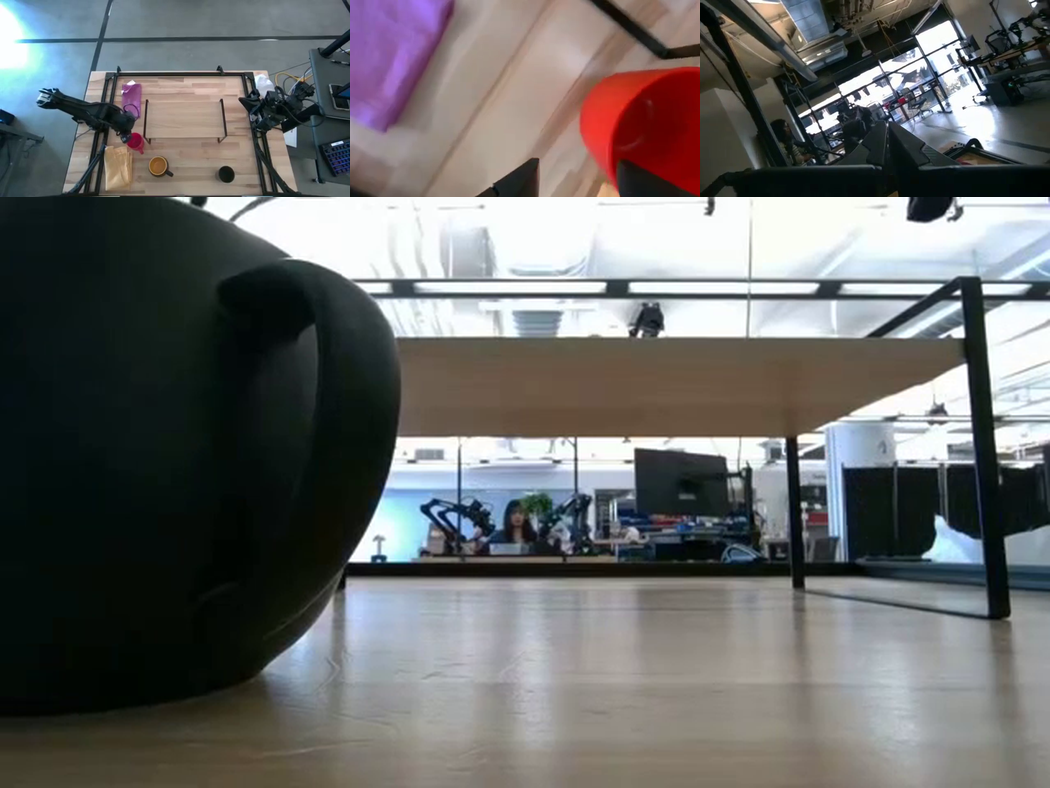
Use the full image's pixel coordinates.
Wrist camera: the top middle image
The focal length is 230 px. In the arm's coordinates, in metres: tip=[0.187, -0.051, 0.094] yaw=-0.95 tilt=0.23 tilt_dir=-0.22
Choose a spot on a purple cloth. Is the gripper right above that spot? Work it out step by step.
Purple cloth: at (380, 54)
Where the gripper would land: (550, 129)
Gap right in the image: about -0.130 m
Gap up in the image: about 0.062 m
Image right, in the arm's axes = (cos(yaw), sin(yaw)) = (cos(-0.95), sin(-0.95)) = (0.582, -0.813)
Image up, in the arm's axes = (-sin(yaw), cos(yaw)) = (0.813, 0.582)
Move = gap right * image right + gap up * image up = -0.130 * (0.582, -0.813) + 0.062 * (0.813, 0.582) = (-0.025, 0.142) m
Target = tip + move = (0.187, -0.051) + (-0.025, 0.142) = (0.162, 0.091) m
Length of the move = sqrt((-0.025)^2 + 0.142^2) = 0.144 m
Lined up (within 0.02 m)? 0.144 >= 0.02, so no
